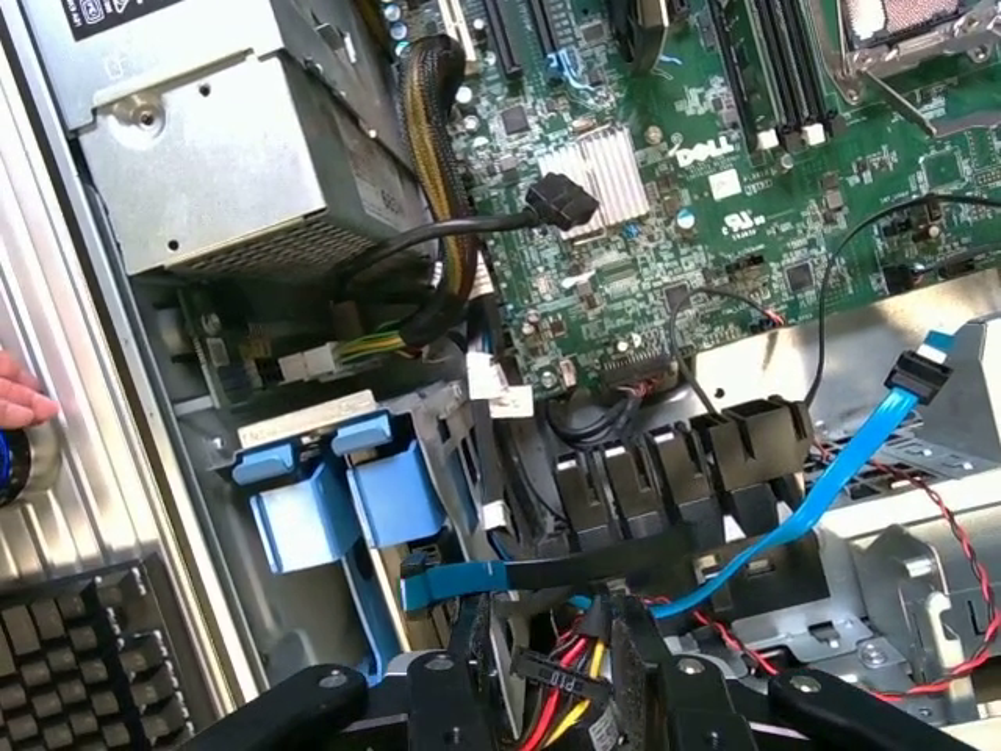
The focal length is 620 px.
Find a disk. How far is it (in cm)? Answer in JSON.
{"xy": [332, 504], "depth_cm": 19.3}
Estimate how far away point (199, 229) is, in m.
0.17
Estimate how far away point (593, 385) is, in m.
0.32
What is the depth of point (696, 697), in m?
0.09
